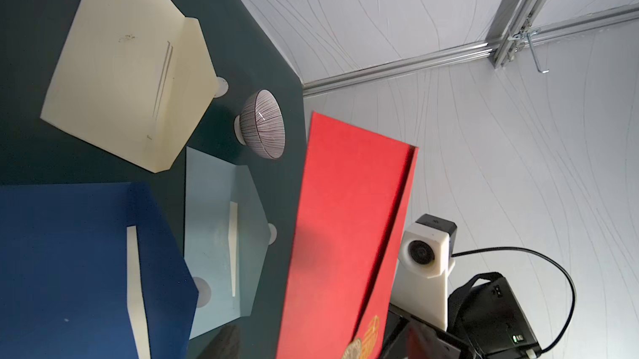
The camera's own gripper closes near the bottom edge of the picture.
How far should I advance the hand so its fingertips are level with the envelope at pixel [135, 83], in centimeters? Something like 25.1 cm.
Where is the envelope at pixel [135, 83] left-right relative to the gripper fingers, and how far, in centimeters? It's 20.3 cm to the left.
